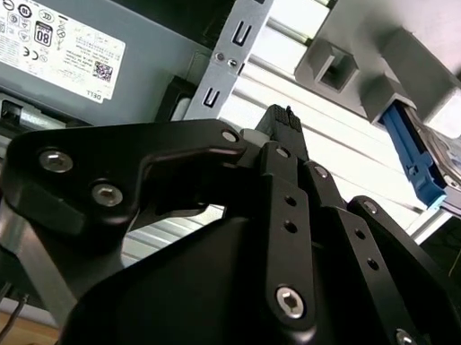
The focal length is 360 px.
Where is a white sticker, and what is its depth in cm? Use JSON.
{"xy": [19, 32], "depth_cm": 18.8}
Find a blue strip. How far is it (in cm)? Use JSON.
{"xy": [415, 162], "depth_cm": 26.0}
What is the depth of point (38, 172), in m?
0.069
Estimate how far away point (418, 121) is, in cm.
30.0
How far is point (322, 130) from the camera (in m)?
0.393
